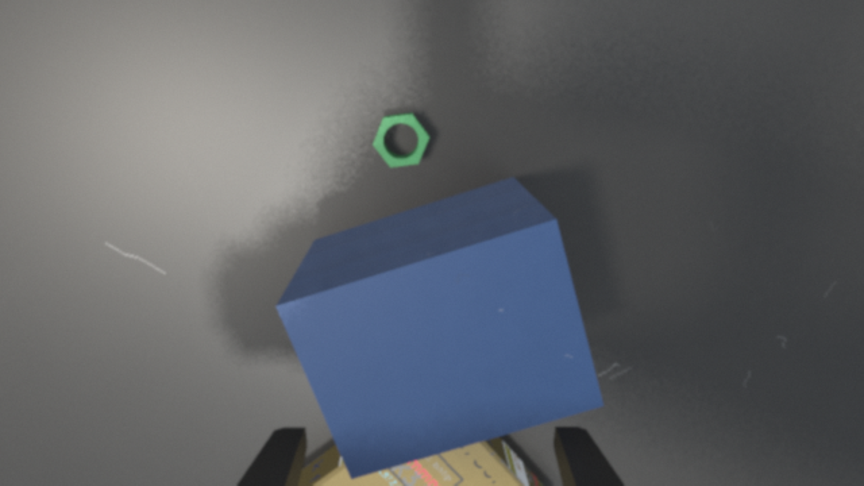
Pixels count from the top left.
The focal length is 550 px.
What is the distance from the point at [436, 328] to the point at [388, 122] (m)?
0.043

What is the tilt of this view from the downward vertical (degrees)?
17

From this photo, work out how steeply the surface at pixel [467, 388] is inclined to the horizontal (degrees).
0

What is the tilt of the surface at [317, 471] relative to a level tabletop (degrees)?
89

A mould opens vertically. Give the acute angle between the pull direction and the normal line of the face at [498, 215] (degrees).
90

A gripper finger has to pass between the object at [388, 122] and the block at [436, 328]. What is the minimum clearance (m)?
0.009

